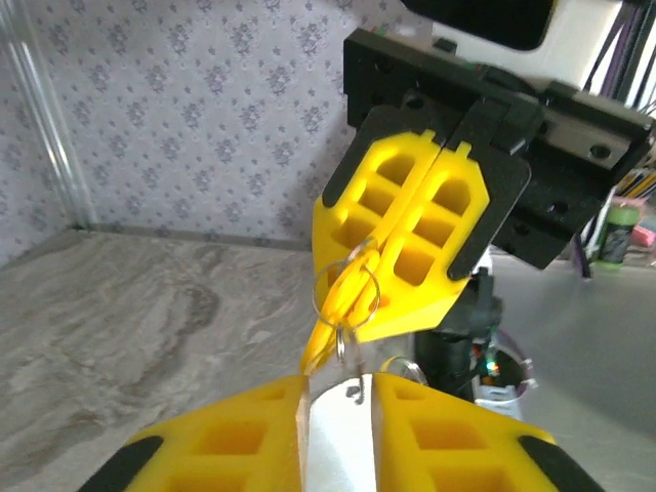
Between pixel (x=71, y=233) and pixel (x=262, y=332), the one lying at greater depth is pixel (x=71, y=233).
Pixel (x=383, y=329) is at a depth of 116 mm.
For pixel (x=37, y=263) versus pixel (x=405, y=236), closer to the camera is pixel (x=405, y=236).
Along the camera's viewing axis, pixel (x=527, y=351) is 534 mm out.
Pixel (x=503, y=279) sits 677 mm from the camera.
The distance of pixel (x=527, y=351) from pixel (x=405, y=236) is about 504 mm.
Measured point to point, pixel (x=71, y=233) and pixel (x=262, y=332) are 535 mm apart.
